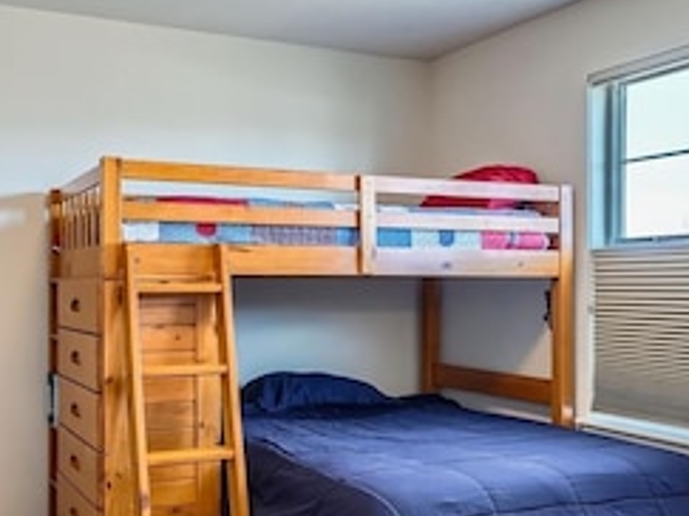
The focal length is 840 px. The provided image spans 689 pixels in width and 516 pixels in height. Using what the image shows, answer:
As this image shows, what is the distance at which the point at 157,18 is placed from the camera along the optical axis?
154 inches

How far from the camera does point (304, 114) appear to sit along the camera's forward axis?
4446 millimetres

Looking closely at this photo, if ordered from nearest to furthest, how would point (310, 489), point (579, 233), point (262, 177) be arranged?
point (310, 489)
point (262, 177)
point (579, 233)

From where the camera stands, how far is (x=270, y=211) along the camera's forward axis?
3.14 meters

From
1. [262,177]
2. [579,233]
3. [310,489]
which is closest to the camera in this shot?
[310,489]

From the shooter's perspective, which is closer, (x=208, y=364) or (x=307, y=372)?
(x=208, y=364)

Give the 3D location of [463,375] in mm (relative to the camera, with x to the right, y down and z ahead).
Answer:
(603, 611, 4402)

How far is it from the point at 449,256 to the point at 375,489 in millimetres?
1258

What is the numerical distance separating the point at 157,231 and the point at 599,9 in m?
2.16

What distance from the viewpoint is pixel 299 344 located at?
4299 mm

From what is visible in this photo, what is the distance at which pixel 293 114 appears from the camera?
4.41 m

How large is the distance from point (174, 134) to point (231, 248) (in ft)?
4.09

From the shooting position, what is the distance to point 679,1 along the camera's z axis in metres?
3.38

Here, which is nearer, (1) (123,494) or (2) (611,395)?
(1) (123,494)

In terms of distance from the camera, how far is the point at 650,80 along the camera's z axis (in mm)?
3638

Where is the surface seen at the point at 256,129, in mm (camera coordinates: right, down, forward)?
(-464, -664, 4299)

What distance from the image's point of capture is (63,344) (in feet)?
11.4

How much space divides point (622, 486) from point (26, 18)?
10.2 ft

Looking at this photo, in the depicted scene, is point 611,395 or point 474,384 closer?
point 611,395

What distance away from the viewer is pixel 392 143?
4.74 metres

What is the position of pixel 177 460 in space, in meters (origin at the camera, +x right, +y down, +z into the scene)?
(-0.56, 0.67, 2.72)

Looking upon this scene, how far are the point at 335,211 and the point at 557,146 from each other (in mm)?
1245

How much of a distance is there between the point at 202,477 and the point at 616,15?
2541mm
